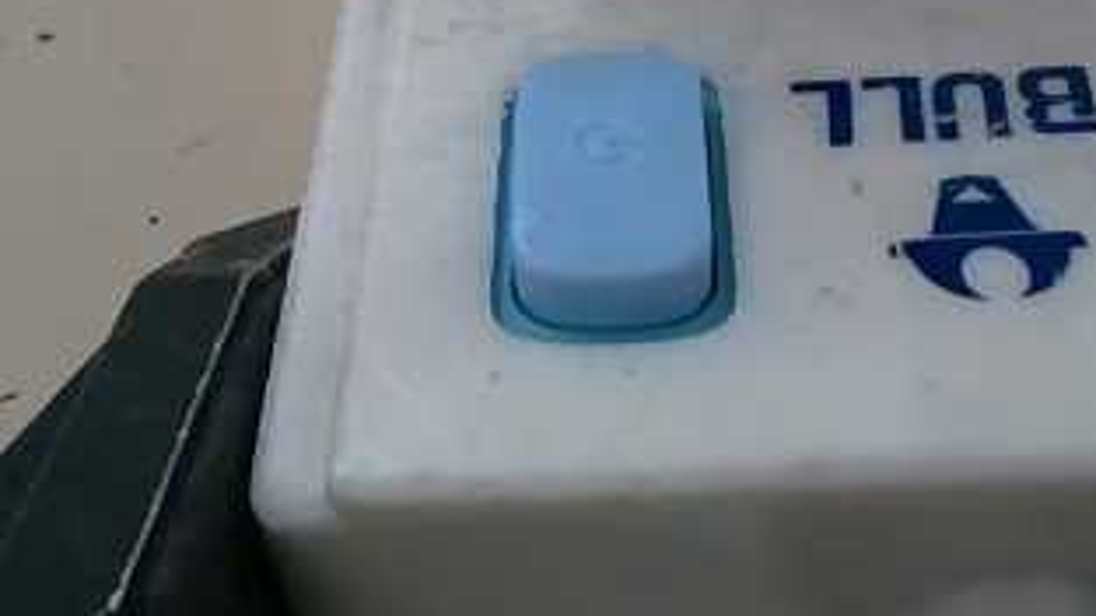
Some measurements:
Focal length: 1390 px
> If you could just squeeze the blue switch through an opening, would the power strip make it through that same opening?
no
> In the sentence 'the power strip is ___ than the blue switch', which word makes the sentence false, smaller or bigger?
smaller
